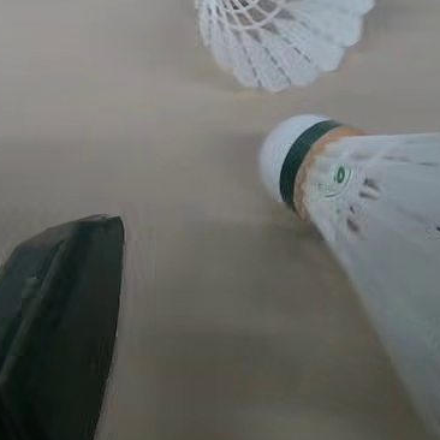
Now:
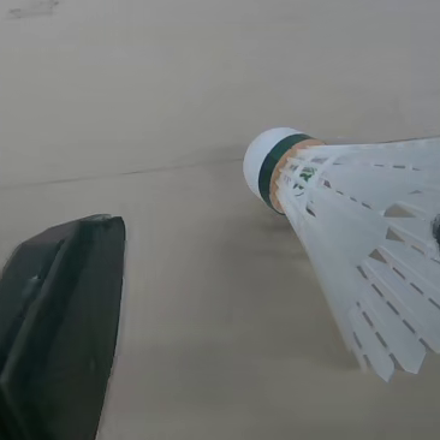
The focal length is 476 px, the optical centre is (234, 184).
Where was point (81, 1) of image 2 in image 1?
out of view
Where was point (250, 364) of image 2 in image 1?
[160, 82]
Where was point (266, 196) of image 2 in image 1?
moved
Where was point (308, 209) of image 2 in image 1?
moved
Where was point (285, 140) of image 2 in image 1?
moved
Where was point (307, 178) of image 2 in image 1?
moved
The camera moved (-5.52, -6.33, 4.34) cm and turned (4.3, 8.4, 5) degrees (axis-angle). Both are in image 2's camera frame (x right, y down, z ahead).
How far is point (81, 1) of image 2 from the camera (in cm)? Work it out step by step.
In image 1: out of view, so can't triangulate
Depth by eye ≈ 27.4 cm
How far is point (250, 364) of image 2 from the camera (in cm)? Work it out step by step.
In image 1: (160, 82)
Lens distortion: small
Without the rotation = (160, 82) rotated by (-4.3, -8.4, -5) degrees = (80, 126)
Disparity in y = 126 - 364 = -238 px
Pixels from centre = 126 - 184 = -58 px
Depth = (focal length * move down - pixels from centre * move ahead) / disparity = (476 * (-6.33) - (-58) * 4.34) / (-238) = (-3013.08 - (-251.72)) / (-238) = -2761.36 / (-238) = 11.6 cm
